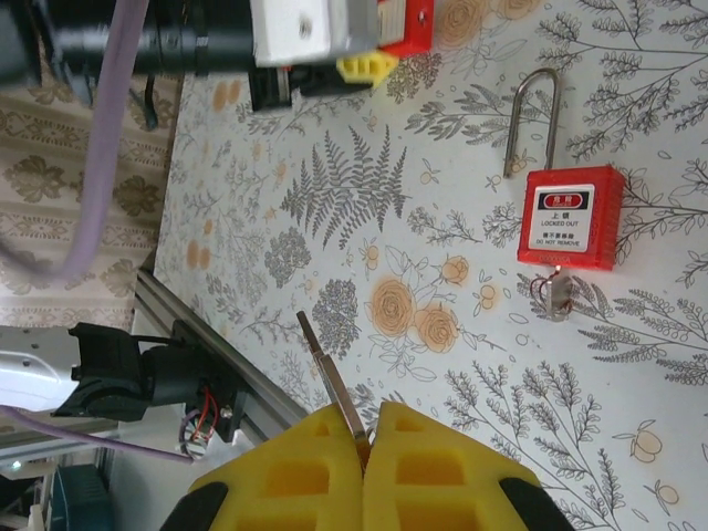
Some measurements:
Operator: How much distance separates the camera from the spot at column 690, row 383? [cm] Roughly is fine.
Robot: Maybe 17 cm.
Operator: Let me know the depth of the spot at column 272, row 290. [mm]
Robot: The spot at column 272, row 290 sits about 415 mm away.
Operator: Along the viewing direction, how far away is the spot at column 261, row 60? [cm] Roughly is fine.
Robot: Approximately 23 cm.
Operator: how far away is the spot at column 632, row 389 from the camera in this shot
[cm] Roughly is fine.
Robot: Around 19 cm.
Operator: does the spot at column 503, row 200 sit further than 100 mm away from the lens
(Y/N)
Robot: Y
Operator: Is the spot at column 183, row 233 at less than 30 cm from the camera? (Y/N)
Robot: N
